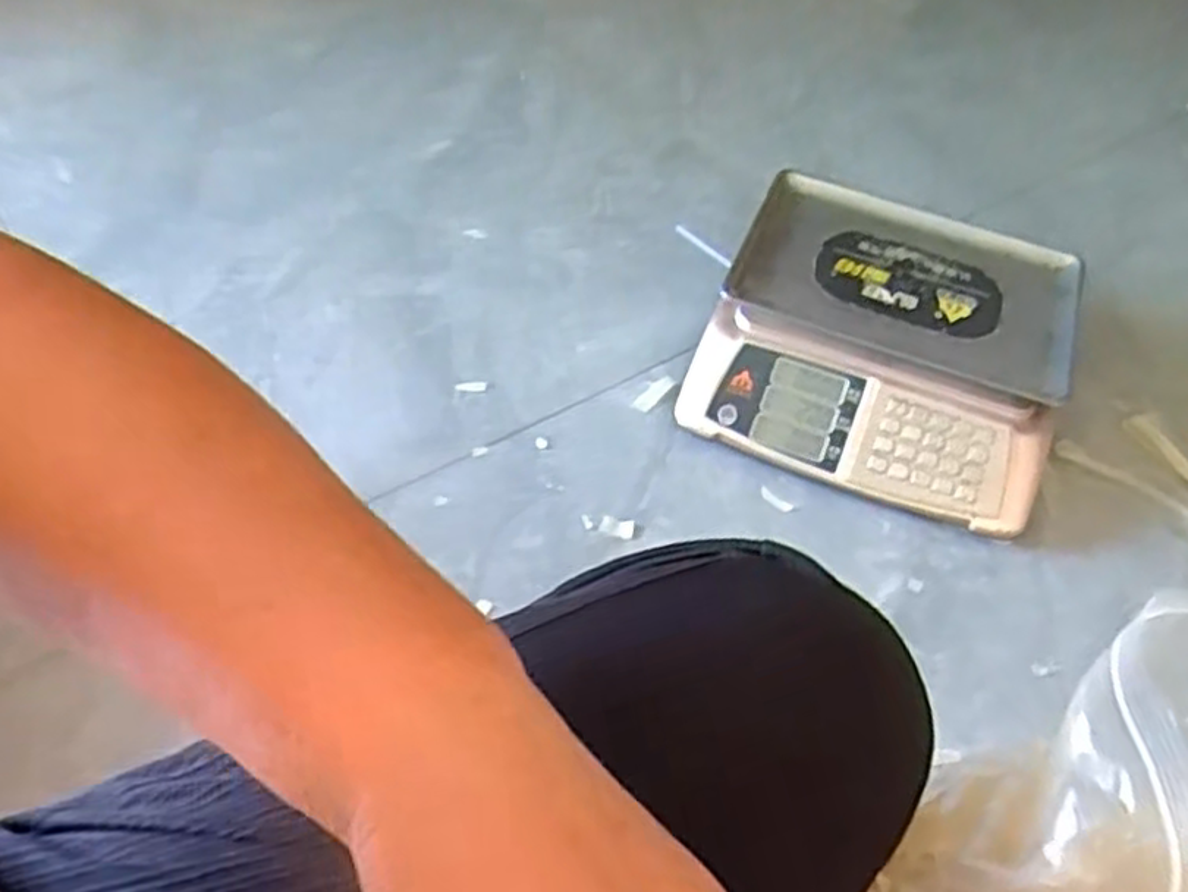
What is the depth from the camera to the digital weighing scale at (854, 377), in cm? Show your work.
Edges: (718, 297), (1061, 405)
Physical span across the view ≈ 37.4 cm
Span in the image = √((1061 − 718)² + (405 − 297)²) = 360 px
Focal length ≈ 980 px
Depth = focal length × physical span / span in the image = 980 × 37.4 / 360 = 101.8 cm
